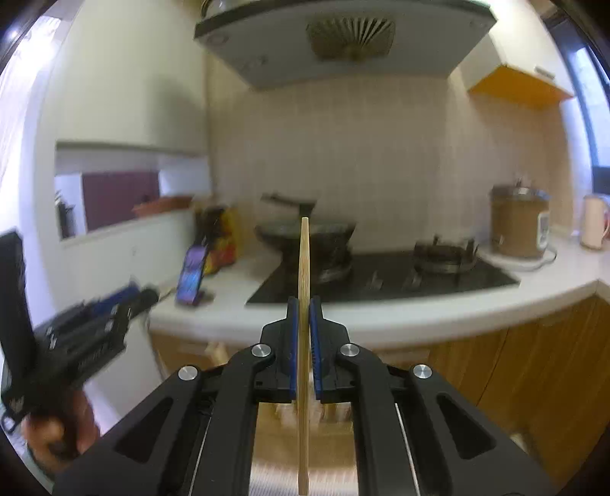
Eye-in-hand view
Quick one: depth of the upright wooden chopstick seen at (304,305)?

Somewhere near 11.8cm.

From this vantage point, how far off is the spot at pixel (232,187)?

Depth: 102.6cm.

How far off is the spot at pixel (464,201) from whoever took this picture?

Depth: 84.3cm.

